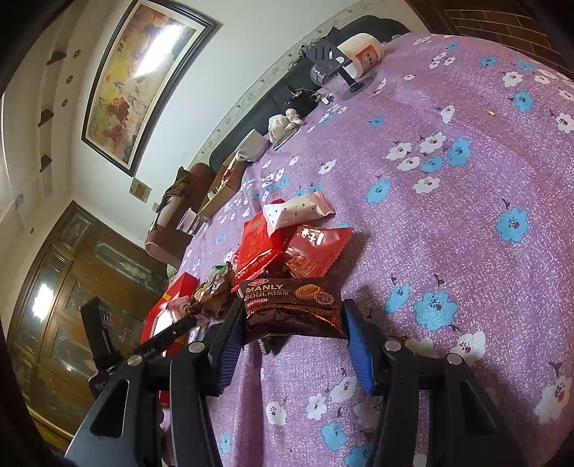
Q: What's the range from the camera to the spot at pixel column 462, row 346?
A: 0.073 m
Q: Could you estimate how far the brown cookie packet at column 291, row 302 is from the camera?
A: 0.108 m
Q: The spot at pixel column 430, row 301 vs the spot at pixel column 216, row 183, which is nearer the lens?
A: The spot at pixel column 430, row 301
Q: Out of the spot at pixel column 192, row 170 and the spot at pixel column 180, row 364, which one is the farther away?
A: The spot at pixel column 192, row 170
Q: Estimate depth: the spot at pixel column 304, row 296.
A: 0.111 m
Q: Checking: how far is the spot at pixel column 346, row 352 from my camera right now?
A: 0.119 m
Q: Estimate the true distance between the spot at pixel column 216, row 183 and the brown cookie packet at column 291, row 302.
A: 0.765 m
